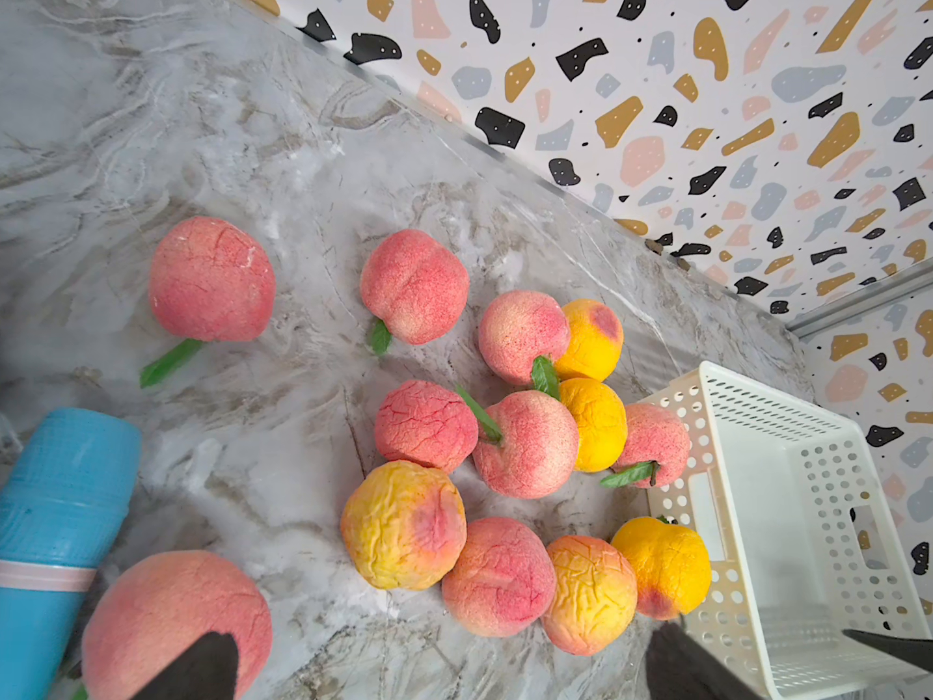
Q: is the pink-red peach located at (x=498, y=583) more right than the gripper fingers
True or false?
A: true
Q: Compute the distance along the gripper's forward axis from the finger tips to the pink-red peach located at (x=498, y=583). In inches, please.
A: 4.6
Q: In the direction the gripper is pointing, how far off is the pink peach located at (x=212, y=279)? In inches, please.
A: 6.6
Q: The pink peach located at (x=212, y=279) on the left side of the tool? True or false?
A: true
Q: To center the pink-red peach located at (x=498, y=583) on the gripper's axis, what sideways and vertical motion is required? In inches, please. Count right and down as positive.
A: (1.3, 4.4)
